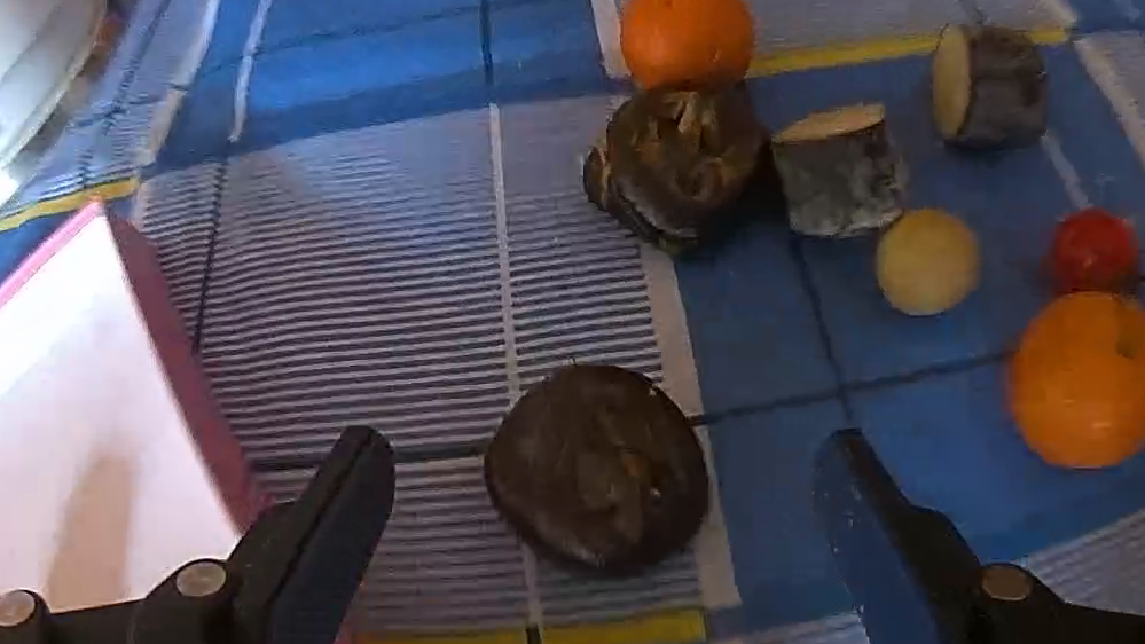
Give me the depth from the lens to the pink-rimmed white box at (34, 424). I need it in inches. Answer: 6.8 inches.
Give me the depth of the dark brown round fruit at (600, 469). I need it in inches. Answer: 5.3 inches.
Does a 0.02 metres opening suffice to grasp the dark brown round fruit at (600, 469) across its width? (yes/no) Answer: No.
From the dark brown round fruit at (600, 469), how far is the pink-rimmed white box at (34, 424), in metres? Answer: 0.191 metres.
